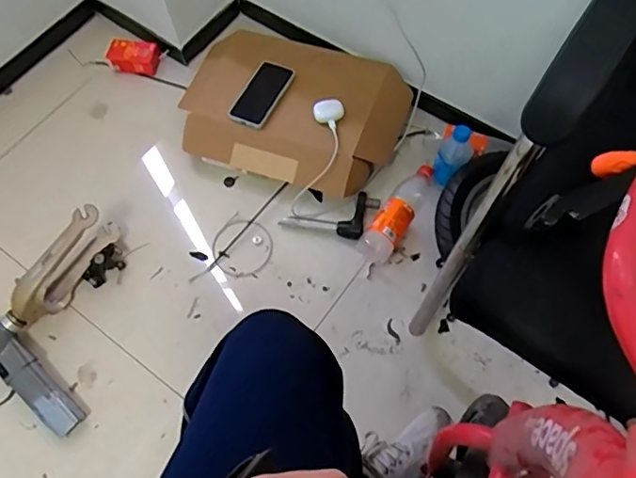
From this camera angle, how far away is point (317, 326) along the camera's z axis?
1016 millimetres

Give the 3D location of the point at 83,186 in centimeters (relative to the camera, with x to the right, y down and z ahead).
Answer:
(-67.0, -14.9, 152.0)

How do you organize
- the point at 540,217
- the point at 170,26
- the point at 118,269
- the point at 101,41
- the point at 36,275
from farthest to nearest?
the point at 101,41 → the point at 170,26 → the point at 118,269 → the point at 36,275 → the point at 540,217

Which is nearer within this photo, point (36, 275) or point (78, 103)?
point (36, 275)

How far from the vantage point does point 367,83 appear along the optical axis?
44.43 inches

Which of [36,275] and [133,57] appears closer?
[36,275]

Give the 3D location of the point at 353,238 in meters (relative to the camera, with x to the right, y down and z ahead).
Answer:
(0.070, -0.001, 1.054)

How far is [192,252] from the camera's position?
107.1cm

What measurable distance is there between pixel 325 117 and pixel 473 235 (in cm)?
54.4

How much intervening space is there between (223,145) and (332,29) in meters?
0.680

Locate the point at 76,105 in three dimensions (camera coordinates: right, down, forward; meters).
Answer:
(-0.567, -0.313, 1.251)

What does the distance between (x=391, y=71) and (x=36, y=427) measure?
0.975 m

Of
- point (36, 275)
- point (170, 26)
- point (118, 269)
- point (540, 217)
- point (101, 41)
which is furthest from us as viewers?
point (101, 41)

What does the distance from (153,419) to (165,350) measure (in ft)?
0.396

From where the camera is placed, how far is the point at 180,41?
1.243 m

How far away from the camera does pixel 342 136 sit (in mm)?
1058

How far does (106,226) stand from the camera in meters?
1.070

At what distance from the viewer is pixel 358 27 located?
158.2 centimetres

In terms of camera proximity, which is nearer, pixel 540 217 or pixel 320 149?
pixel 540 217

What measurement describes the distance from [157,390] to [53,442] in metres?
0.196

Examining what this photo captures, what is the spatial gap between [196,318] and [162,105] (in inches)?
25.60

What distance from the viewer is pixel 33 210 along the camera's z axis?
1.460 meters

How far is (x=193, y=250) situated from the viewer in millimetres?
1068
